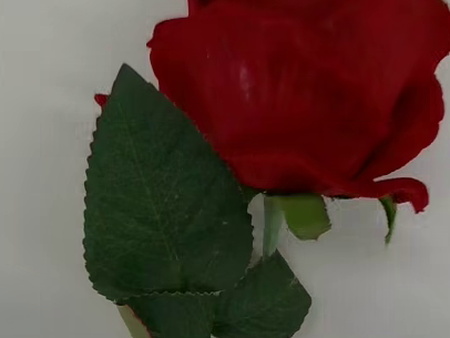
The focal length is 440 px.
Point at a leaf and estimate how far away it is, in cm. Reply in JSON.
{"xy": [154, 198], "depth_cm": 10.3}
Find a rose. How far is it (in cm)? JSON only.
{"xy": [290, 51], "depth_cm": 8.6}
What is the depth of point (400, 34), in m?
0.09
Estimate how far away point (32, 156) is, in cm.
16.1
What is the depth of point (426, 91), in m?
0.10
